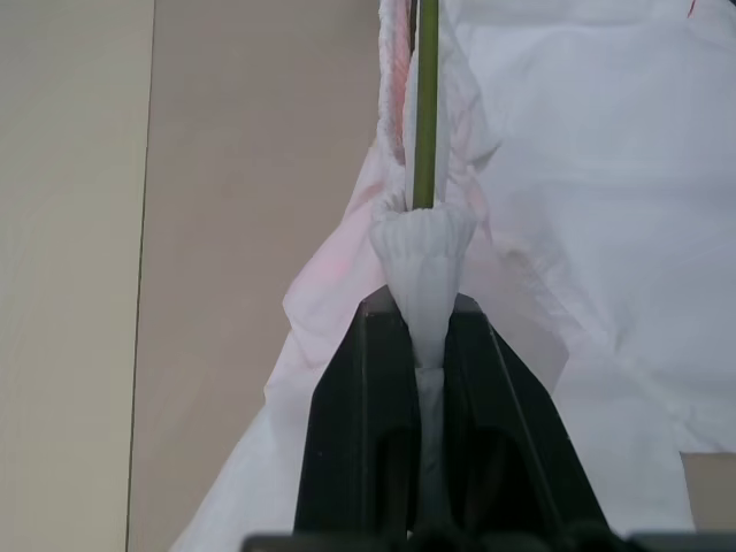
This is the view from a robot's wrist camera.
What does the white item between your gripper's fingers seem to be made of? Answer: Soft fabric
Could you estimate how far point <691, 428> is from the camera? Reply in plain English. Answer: Its depth is about 17.7 cm.
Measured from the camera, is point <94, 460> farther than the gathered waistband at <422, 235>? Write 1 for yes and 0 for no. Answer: 1
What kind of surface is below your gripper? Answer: It is a plain, flat beige surface with a thin dark line running along the left side.
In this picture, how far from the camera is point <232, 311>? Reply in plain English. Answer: Depth: 25.2 cm.
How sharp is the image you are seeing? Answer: Slightly soft and blurry
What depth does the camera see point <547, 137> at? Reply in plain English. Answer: 24.3 cm.
